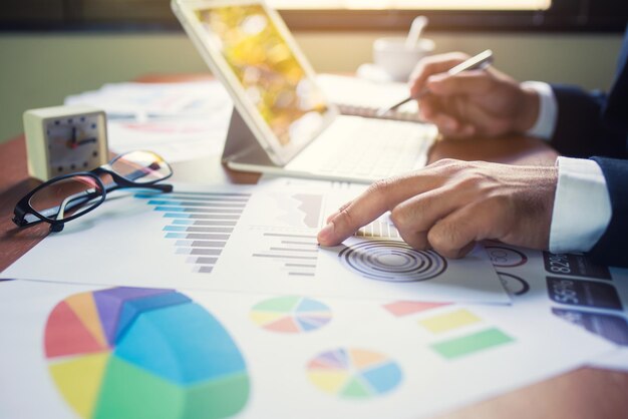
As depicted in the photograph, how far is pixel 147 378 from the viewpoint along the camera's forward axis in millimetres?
385

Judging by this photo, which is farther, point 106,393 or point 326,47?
point 326,47

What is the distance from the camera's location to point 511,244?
583mm

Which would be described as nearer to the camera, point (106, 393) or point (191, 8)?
point (106, 393)

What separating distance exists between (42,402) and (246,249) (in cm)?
25

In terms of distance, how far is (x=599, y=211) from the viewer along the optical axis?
1.86 ft

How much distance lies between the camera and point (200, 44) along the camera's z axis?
0.76 m

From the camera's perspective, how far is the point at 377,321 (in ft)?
1.48

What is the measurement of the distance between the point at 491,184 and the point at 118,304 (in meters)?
0.36

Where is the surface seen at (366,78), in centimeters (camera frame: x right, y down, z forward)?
(13, -32, 146)

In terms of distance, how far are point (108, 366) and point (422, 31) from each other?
5.21 ft

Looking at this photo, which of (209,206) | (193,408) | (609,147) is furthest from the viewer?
(609,147)

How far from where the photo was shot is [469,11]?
1.78 metres

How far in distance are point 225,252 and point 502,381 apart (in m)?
0.29

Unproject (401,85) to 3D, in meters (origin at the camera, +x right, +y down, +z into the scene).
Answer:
(0.20, -0.29, 1.38)

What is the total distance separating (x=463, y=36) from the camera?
69.3 inches

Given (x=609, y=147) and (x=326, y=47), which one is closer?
(x=609, y=147)

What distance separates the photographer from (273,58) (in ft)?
3.18

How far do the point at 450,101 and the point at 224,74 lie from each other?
0.47 meters

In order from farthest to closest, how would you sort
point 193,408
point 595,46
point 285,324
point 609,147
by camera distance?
point 595,46 → point 609,147 → point 285,324 → point 193,408

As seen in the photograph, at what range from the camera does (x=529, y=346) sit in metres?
0.42

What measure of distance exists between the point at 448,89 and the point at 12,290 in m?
0.76

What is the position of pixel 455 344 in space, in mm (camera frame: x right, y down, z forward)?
(100, 95, 423)
